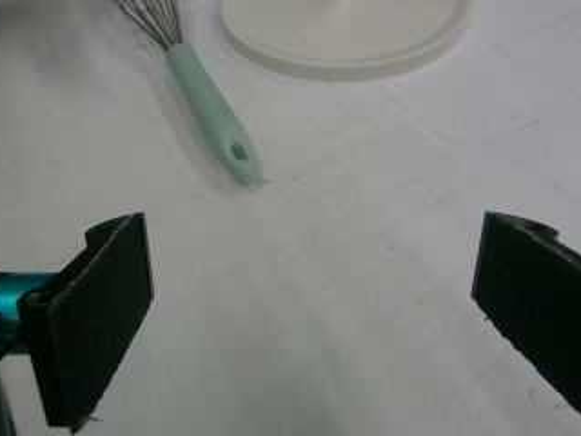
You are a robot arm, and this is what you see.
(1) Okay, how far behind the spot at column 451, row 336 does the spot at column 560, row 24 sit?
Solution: 12.9 centimetres
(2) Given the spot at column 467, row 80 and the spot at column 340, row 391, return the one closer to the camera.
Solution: The spot at column 340, row 391
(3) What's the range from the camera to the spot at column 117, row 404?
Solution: 17.1 centimetres
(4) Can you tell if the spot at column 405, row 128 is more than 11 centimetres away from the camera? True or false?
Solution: True
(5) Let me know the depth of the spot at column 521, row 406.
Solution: 16.6 centimetres
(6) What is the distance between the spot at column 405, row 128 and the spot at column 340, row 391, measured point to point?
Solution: 16.7 centimetres
